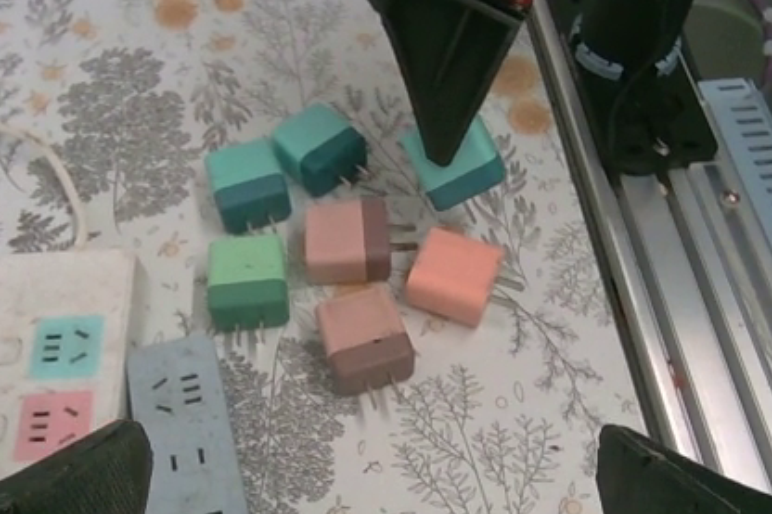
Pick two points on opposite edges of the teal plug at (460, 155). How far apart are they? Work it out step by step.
Physical size ≈ 4.5 cm
Edge pixels: (415, 175), (492, 141)
Size in the image = sqrt((492 - 415)^2 + (175 - 141)^2) = 84 px
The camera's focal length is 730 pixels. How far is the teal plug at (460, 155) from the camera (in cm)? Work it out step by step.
Depth = focal length * physical size / size in the image = 730 * 4.5 / 84 = 39.1 cm
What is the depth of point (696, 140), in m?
0.442
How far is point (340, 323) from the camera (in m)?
0.366
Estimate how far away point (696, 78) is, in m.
0.482
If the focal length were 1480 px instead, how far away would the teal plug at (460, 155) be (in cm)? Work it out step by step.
Depth = focal length * physical size / size in the image = 1480 * 4.5 / 84 = 79.3 cm
